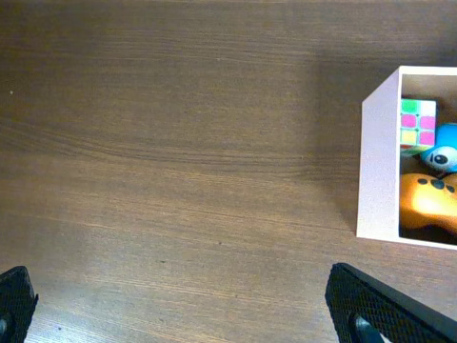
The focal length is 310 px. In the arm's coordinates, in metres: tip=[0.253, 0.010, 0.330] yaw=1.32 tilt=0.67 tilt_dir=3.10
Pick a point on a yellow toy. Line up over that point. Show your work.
Yellow toy: at (444, 204)
Going straight down, the gripper lands at: (222, 245)
Gap right in the picture ≈ 0.241 m
Gap up in the picture ≈ 0.047 m
Picture right, in the arm's axes = (cos(yaw), sin(yaw)) = (cos(1.32), sin(1.32)) = (0.248, 0.969)
Picture up, in the arm's axes = (-sin(yaw), cos(yaw)) = (-0.969, 0.248)
Move = gap right × picture right + gap up × picture up = 0.241 × (0.248, 0.969) + 0.047 × (-0.969, 0.248) = (0.014, 0.245) m
New position = tip + move = (0.253, 0.010) + (0.014, 0.245) = (0.267, 0.255) m
Distance to move = √(0.014² + 0.245²) = 0.245 m
Lined up already (within 0.02 m)? 0.245 ≥ 0.02, so no
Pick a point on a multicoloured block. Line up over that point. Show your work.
Multicoloured block: at (418, 110)
Going straight down, the gripper lands at: (222, 245)
Gap right in the picture ≈ 0.234 m
Gap up in the picture ≈ 0.159 m
Picture right, in the arm's axes = (cos(yaw), sin(yaw)) = (cos(1.32), sin(1.32)) = (0.248, 0.969)
Picture up, in the arm's axes = (-sin(yaw), cos(yaw)) = (-0.969, 0.248)
Move = gap right × picture right + gap up × picture up = 0.234 × (0.248, 0.969) + 0.159 × (-0.969, 0.248) = (-0.096, 0.266) m
New position = tip + move = (0.253, 0.010) + (-0.096, 0.266) = (0.157, 0.276) m
Distance to move = √((-0.096)² + 0.266²) = 0.283 m
Lined up already (within 0.02 m)? 0.283 ≥ 0.02, so no
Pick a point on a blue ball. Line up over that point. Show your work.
Blue ball: at (456, 151)
Going straight down, the gripper lands at: (222, 245)
Gap right in the picture ≈ 0.269 m
Gap up in the picture ≈ 0.108 m
Picture right, in the arm's axes = (cos(yaw), sin(yaw)) = (cos(1.32), sin(1.32)) = (0.248, 0.969)
Picture up, in the arm's axes = (-sin(yaw), cos(yaw)) = (-0.969, 0.248)
Move = gap right × picture right + gap up × picture up = 0.269 × (0.248, 0.969) + 0.108 × (-0.969, 0.248) = (-0.038, 0.287) m
New position = tip + move = (0.253, 0.010) + (-0.038, 0.287) = (0.215, 0.297) m
Distance to move = √((-0.038)² + 0.287²) = 0.290 m
Lined up already (within 0.02 m)? 0.290 ≥ 0.02, so no
